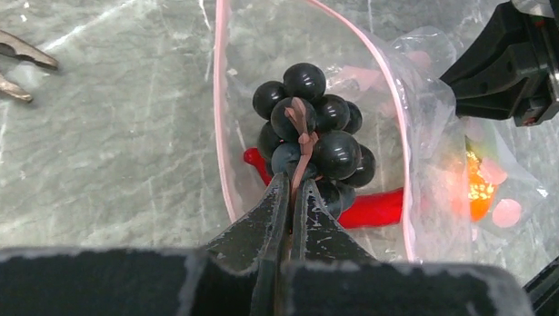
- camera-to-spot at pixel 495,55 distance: 0.243 metres
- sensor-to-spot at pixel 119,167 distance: 0.231 metres
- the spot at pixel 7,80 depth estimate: 0.216 metres
